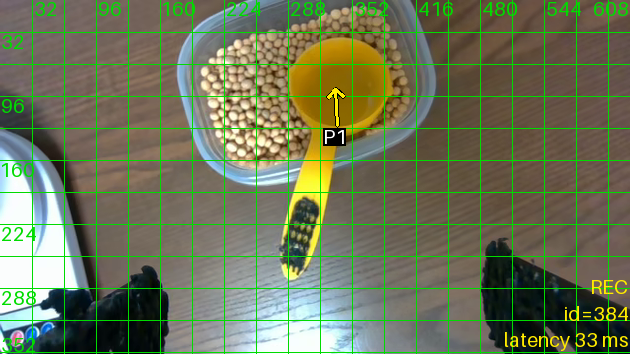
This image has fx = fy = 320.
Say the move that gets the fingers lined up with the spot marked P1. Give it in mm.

15 mm right and 34 mm up.

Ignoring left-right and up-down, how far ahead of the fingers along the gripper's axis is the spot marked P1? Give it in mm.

Around 154 mm forward.

